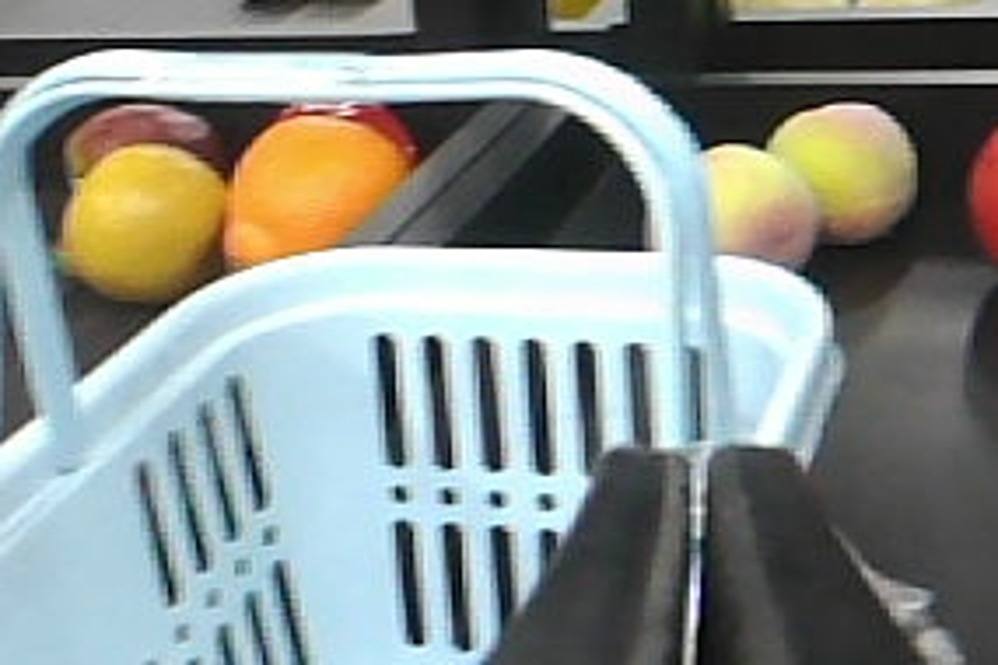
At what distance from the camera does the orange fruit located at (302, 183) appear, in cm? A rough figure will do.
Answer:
Roughly 86cm.
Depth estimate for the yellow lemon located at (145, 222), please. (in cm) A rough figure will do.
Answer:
Close to 87cm.
